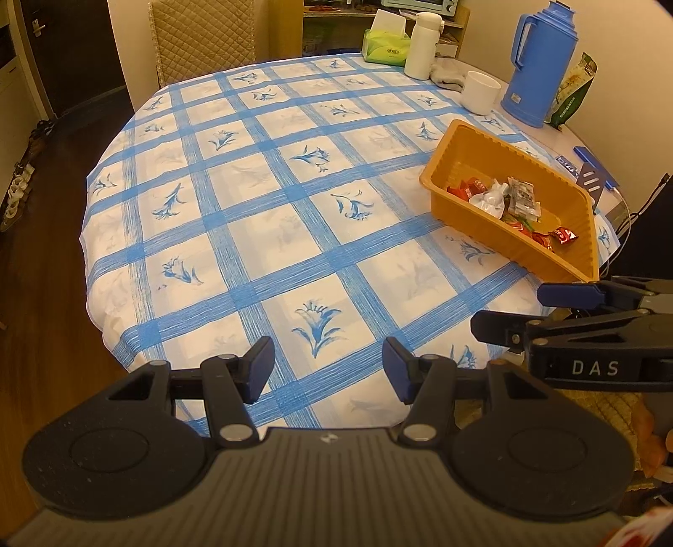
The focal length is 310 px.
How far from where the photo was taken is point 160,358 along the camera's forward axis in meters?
0.28

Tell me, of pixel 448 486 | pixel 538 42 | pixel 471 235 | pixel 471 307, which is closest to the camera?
pixel 448 486

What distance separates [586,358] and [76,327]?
1478 mm

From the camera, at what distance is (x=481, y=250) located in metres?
0.38

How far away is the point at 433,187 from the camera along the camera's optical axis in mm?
338

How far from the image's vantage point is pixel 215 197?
0.40 metres

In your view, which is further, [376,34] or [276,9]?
[276,9]

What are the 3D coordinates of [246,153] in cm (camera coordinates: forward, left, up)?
(44.9, 12.6, 17.3)

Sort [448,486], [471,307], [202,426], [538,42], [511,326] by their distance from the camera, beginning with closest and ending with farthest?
[448,486]
[511,326]
[202,426]
[471,307]
[538,42]

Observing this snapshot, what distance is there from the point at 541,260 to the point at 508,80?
4.296 ft

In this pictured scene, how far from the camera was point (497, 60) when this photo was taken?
3.630 ft

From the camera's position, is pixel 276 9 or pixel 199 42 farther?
pixel 276 9

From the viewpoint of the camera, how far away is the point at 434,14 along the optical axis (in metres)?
0.53

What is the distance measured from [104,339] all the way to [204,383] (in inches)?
13.02

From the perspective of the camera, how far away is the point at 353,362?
11.44 inches

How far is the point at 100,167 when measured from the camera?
0.43 metres

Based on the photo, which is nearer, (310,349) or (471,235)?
(310,349)

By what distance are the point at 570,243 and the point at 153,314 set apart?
57.0cm

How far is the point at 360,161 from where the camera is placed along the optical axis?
1.487 feet

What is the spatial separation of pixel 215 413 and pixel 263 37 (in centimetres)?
164.9

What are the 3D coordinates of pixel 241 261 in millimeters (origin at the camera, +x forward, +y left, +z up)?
(343, 98, 5)

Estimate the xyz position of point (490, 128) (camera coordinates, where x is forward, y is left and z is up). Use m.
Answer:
(0.569, -0.352, 0.299)

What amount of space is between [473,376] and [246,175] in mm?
407
